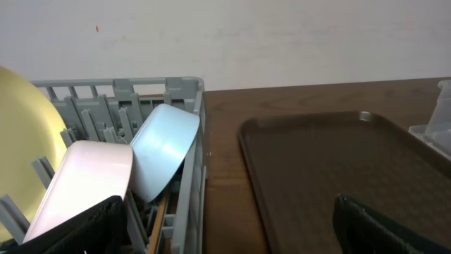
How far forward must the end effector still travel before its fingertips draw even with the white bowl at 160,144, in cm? 12.6
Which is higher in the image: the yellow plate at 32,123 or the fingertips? The yellow plate at 32,123.
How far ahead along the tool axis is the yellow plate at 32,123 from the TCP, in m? 0.187
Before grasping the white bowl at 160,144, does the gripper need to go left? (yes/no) Yes.
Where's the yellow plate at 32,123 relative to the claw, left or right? left
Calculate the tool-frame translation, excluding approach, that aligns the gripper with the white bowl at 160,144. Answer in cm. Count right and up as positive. (-6.6, -4.3)
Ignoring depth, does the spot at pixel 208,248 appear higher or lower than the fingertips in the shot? Lower.
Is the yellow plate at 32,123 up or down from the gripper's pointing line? down
